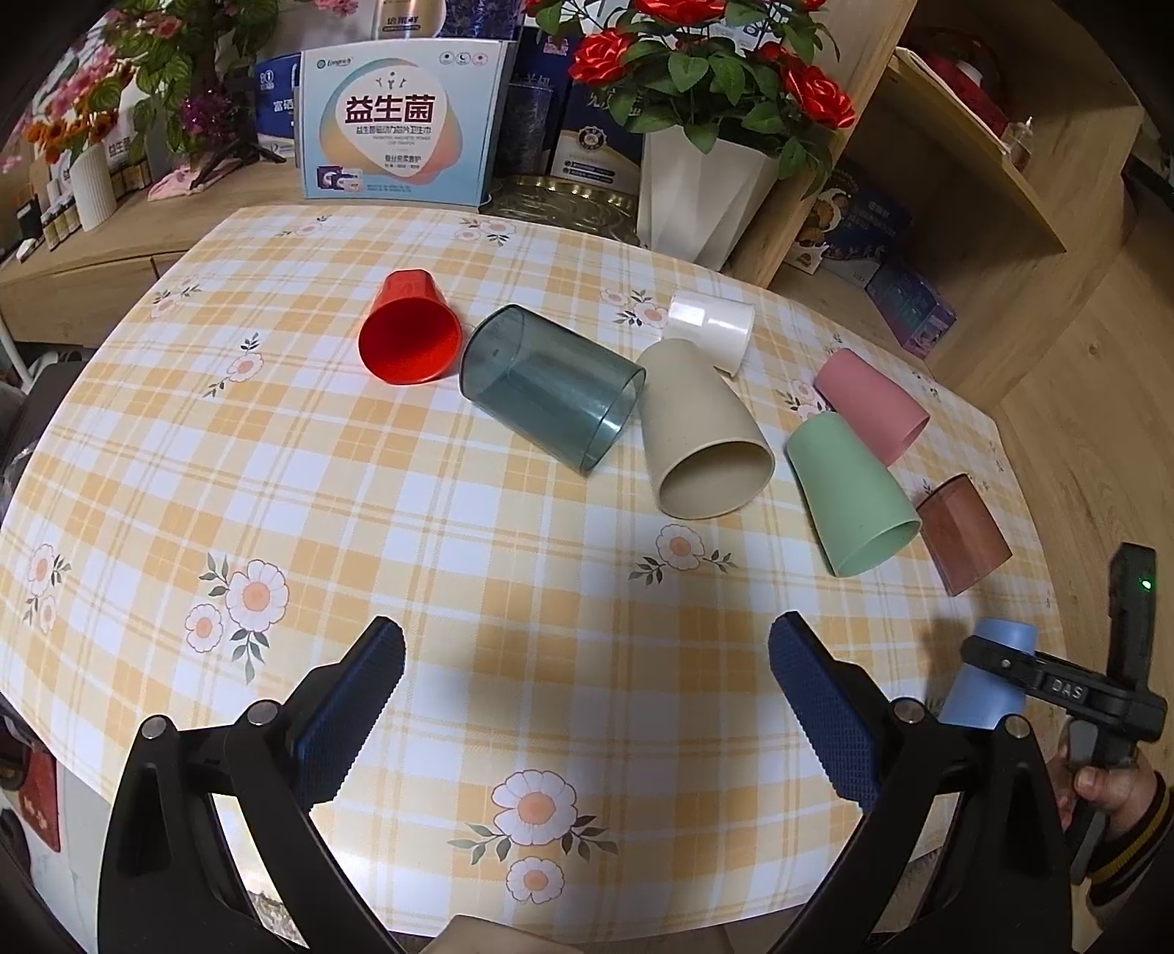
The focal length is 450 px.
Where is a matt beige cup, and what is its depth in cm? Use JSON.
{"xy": [723, 439], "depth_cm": 22.1}
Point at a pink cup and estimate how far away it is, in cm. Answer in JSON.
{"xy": [878, 409], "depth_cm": 32.9}
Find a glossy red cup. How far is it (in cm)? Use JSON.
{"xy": [409, 336], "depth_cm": 28.0}
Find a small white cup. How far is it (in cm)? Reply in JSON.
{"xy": [719, 326], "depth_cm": 32.0}
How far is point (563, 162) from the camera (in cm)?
58.6
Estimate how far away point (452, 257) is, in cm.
37.2
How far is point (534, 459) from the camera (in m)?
0.272
